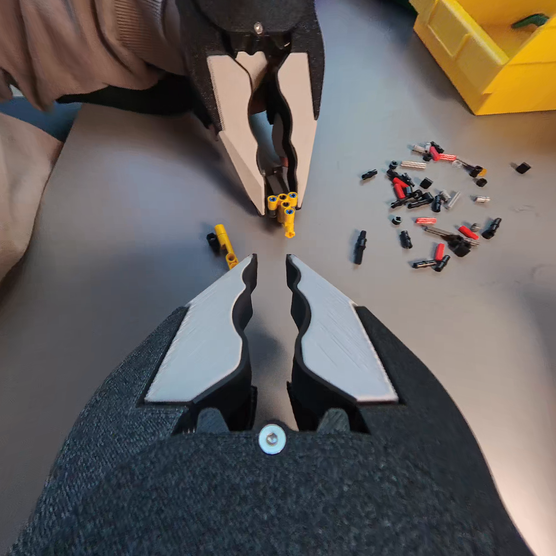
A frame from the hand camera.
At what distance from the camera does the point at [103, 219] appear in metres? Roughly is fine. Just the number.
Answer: 0.20
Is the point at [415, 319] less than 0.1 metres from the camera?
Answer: No
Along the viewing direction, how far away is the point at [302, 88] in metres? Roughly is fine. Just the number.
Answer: 0.17
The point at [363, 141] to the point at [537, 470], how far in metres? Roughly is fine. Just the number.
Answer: 0.28
